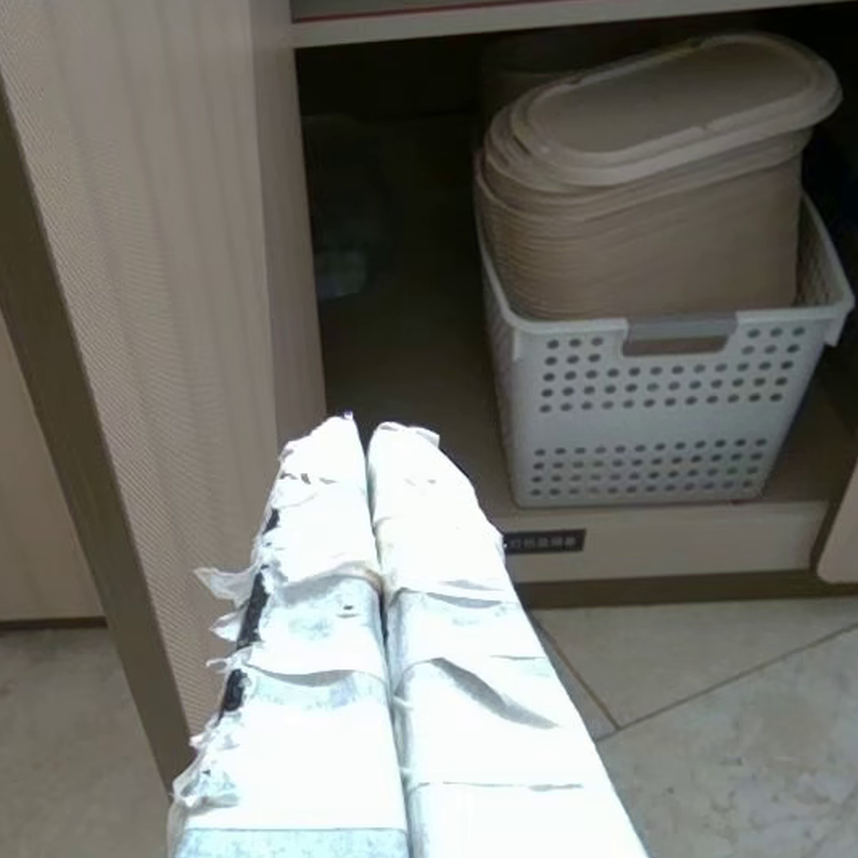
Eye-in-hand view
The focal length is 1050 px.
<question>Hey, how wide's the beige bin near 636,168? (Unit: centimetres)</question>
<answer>22.2</answer>
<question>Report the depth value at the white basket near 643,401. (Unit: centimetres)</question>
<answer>81.5</answer>
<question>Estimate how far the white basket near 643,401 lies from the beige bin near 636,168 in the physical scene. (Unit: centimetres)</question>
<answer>19.1</answer>
